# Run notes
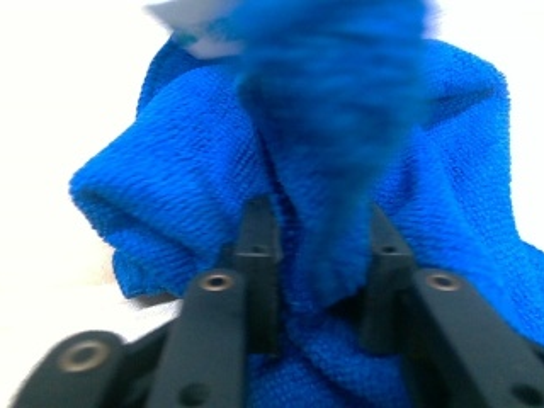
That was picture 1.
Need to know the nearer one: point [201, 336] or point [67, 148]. point [201, 336]
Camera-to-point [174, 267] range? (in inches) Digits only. 3.4
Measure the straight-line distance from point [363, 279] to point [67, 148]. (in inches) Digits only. 4.9
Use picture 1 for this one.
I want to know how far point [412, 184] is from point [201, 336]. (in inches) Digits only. 2.5
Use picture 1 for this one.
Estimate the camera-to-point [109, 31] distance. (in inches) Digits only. 6.9
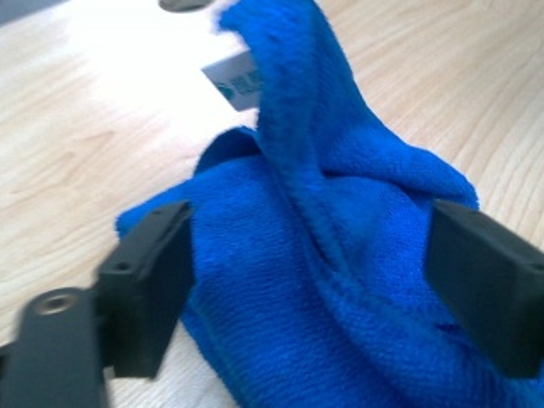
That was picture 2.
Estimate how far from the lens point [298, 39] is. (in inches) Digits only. 3.0
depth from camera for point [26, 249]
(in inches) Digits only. 6.7
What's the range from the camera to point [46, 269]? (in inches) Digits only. 6.5
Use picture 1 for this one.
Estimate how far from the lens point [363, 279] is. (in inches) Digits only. 3.0
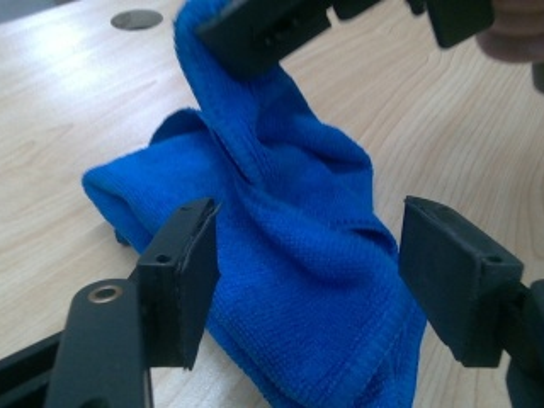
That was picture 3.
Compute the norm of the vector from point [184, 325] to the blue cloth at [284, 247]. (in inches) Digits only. 3.0
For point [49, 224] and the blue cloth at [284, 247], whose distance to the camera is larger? point [49, 224]
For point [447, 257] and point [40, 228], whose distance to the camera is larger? point [40, 228]
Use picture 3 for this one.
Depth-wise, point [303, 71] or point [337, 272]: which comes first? point [337, 272]
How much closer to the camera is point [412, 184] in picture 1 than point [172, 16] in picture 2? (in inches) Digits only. 8.2
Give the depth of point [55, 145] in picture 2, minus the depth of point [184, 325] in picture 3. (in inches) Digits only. 5.7
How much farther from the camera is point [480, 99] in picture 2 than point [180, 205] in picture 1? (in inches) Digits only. 5.5
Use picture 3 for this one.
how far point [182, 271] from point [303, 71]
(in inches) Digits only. 10.5
